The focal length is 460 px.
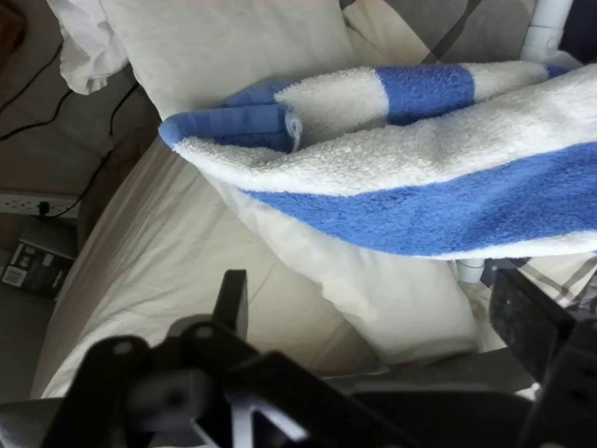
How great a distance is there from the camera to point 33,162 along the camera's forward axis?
0.997m

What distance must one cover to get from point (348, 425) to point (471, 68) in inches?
12.58

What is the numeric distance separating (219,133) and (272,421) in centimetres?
23.3

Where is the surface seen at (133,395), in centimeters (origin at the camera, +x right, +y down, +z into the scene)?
(-3.4, 3.5, 9.3)

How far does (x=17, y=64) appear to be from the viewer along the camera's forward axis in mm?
901

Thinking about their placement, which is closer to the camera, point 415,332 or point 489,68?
point 489,68

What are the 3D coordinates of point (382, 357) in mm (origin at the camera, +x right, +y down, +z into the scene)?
(84, 134, 461)

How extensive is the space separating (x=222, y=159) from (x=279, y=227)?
0.287ft

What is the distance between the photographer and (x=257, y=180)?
284 millimetres

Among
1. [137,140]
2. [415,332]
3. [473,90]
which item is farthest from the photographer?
[137,140]

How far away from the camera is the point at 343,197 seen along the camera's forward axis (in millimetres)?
305

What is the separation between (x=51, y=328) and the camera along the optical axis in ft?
1.990

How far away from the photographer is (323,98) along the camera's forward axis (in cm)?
30.4

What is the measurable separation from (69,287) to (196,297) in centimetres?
30.0

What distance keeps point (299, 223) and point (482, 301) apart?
0.247 m

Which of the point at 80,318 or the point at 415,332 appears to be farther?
the point at 80,318

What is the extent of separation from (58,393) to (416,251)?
15.33 inches

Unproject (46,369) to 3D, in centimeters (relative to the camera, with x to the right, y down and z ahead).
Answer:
(-28.9, 16.7, 51.4)

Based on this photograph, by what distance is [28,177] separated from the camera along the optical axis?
1.009 m

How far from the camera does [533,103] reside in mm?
327

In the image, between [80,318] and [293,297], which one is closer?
[293,297]

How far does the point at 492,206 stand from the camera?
1.149 feet

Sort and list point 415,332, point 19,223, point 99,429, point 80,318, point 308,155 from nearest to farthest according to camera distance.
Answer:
point 99,429, point 308,155, point 415,332, point 80,318, point 19,223
